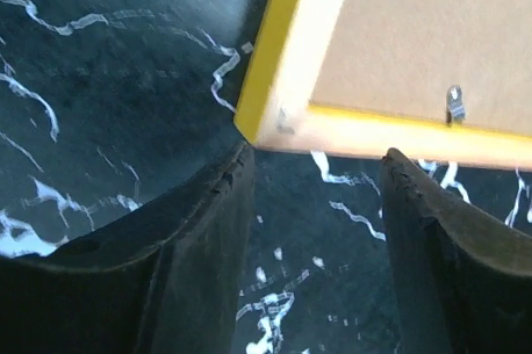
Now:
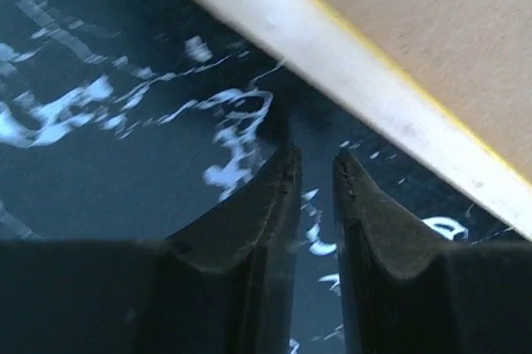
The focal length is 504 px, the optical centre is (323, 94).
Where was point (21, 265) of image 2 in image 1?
on the gripper
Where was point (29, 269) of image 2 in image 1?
on the gripper
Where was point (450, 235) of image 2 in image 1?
out of view
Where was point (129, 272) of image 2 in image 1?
on the gripper
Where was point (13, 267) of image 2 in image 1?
on the gripper
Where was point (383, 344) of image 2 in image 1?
on the gripper
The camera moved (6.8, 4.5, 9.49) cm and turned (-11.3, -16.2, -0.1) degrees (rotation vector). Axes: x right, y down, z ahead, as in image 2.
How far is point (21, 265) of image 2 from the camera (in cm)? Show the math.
Same point in image 1: it moves with the camera, so can't triangulate
Depth ≈ 3.3 cm
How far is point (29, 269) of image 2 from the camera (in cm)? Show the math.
Same point in image 1: it moves with the camera, so can't triangulate
Depth ≈ 3.3 cm
